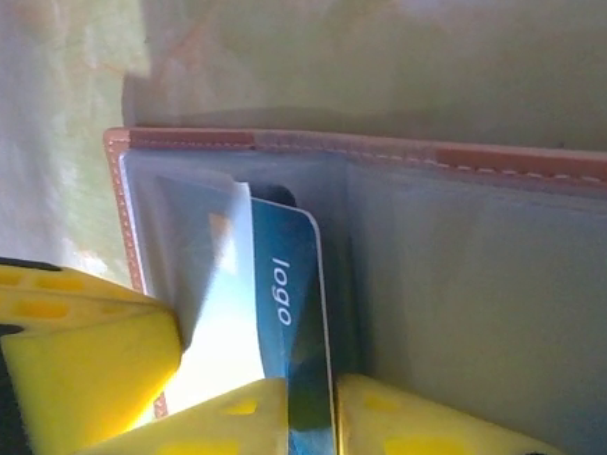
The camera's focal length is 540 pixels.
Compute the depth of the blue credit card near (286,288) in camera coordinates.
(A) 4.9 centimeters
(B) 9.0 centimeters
B
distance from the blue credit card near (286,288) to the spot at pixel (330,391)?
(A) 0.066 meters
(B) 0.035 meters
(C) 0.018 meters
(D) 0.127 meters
C
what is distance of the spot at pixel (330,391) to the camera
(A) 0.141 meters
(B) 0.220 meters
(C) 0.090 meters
C
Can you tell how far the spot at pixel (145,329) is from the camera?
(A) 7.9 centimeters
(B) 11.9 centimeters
B
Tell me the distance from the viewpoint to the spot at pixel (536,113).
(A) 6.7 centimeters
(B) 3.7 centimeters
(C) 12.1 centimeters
A
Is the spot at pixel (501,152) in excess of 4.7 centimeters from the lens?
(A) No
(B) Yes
B
